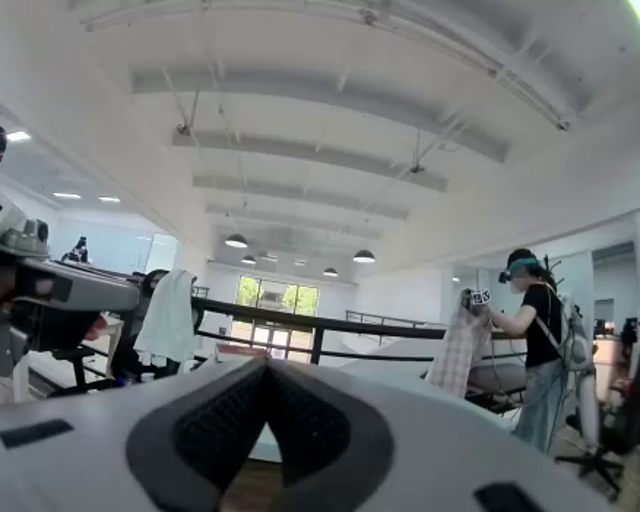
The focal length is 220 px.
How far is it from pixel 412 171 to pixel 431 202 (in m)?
2.76

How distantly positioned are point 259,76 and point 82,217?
564.3cm

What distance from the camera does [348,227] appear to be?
6642 millimetres

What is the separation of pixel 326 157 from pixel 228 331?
21.223 feet

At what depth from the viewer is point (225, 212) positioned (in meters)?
5.63

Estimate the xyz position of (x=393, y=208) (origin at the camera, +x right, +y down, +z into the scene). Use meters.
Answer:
(1.972, -1.241, 5.805)

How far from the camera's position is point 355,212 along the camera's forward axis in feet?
19.11

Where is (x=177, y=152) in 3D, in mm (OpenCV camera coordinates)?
(-2787, -2107, 3595)

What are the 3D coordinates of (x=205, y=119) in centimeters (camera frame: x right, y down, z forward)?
(-179.0, -226.3, 293.3)

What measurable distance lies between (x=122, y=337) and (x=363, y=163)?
433.7 cm

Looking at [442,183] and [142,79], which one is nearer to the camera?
[142,79]

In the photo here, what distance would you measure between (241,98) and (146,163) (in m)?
2.04

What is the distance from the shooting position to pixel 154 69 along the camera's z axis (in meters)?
1.79

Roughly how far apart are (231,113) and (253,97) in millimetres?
524

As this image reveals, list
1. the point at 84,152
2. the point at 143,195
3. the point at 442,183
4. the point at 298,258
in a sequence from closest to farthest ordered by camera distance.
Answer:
the point at 84,152
the point at 143,195
the point at 442,183
the point at 298,258

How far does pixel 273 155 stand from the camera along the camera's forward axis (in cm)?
369.3

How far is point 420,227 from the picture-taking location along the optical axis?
215.62 inches

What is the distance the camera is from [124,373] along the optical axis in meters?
0.85

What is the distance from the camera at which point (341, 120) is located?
3115 mm

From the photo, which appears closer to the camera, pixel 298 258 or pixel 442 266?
pixel 442 266

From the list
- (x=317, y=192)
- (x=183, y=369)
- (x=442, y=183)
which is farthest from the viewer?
(x=317, y=192)

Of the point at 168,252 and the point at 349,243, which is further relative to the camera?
the point at 349,243

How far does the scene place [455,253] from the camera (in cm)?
433.3
